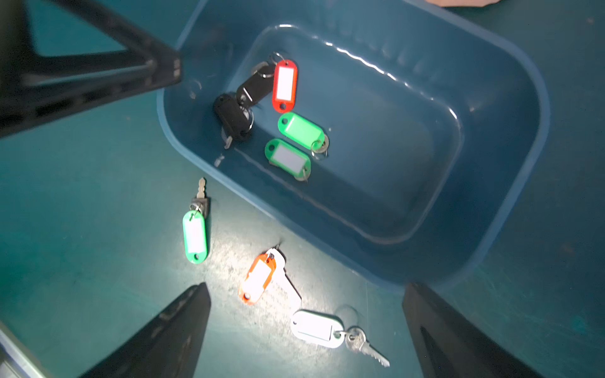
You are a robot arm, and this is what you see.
Input: If detections are sorted by top-left-origin y in descending order, which comes first, the pale grey-tagged key at pixel (356, 341) or the red tag at pixel (286, 70)?
Output: the pale grey-tagged key
Input: Annotating this image, I draw a line starting at the pale grey-tagged key at pixel (356, 341) and ending at the gripper. Does it head right or left?
Output: left
